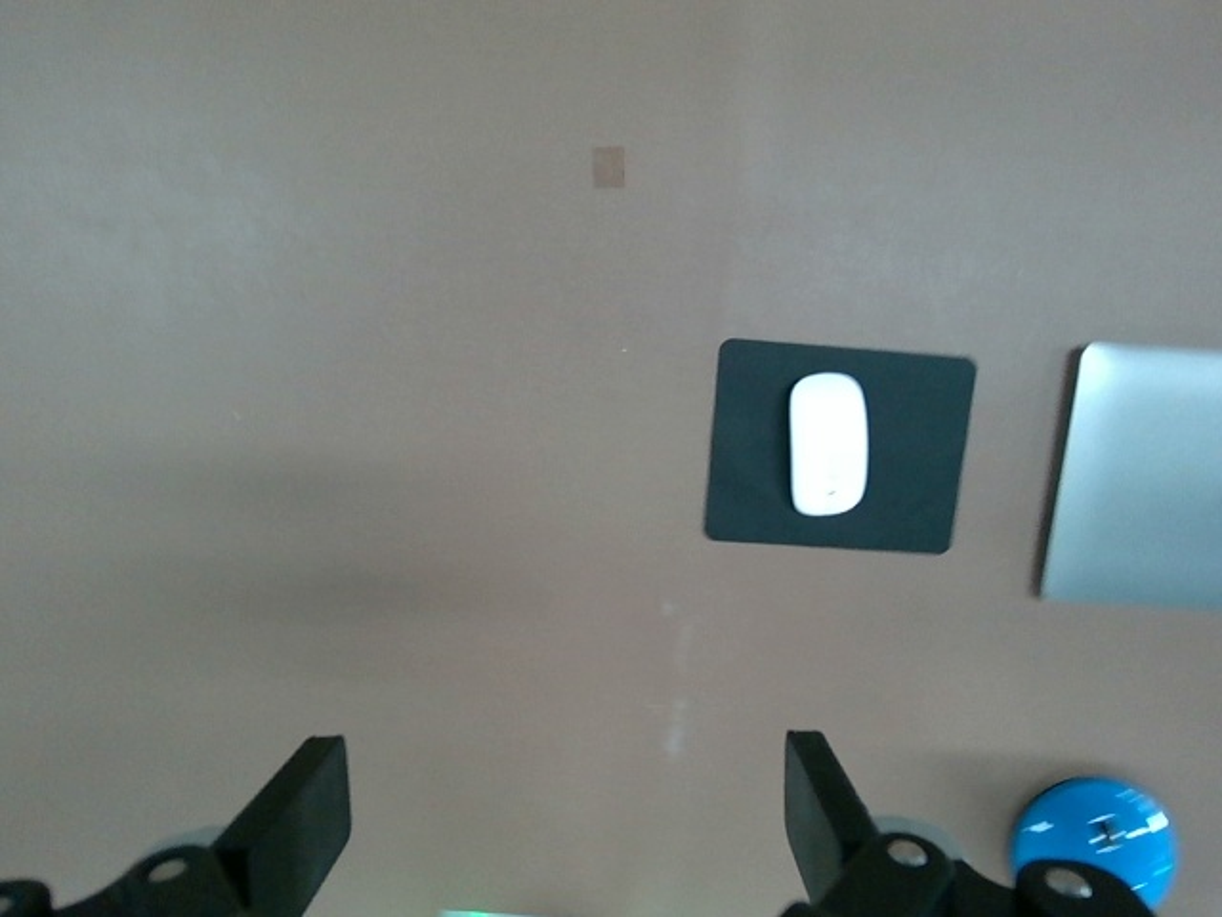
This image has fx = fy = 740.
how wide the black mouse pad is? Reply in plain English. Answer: The width across the black mouse pad works out to 20.2 cm.
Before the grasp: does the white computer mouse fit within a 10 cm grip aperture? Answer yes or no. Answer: Yes
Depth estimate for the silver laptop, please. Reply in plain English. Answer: From where the picture was taken, the silver laptop is about 60.6 cm away.
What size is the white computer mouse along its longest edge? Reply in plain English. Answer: The longest visible dimension of the white computer mouse is 11.2 cm.
